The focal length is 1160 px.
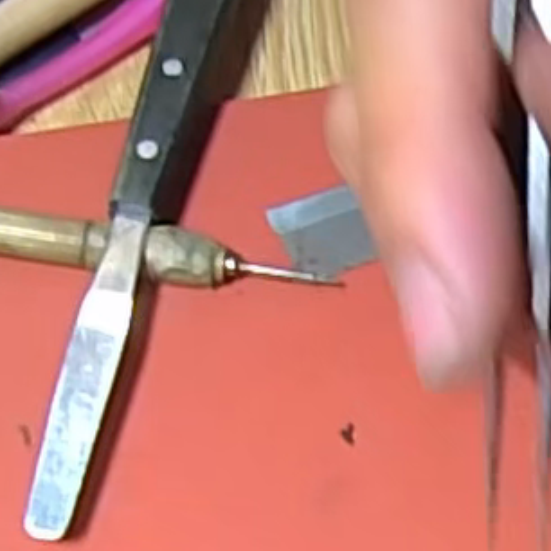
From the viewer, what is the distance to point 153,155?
0.732ft

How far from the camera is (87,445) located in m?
0.199

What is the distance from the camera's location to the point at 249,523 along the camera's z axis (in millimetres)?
198

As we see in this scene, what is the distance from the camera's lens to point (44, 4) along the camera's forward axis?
0.830 feet

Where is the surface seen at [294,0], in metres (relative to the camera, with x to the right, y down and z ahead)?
(0.005, -0.066, 0.275)

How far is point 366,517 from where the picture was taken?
19.8cm

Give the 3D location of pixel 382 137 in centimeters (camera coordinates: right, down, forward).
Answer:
(1.2, -1.5, 12.8)

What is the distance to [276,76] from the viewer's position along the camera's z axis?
0.262 metres

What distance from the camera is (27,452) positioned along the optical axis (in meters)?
0.205

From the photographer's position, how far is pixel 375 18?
132 mm

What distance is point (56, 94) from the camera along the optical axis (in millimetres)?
253
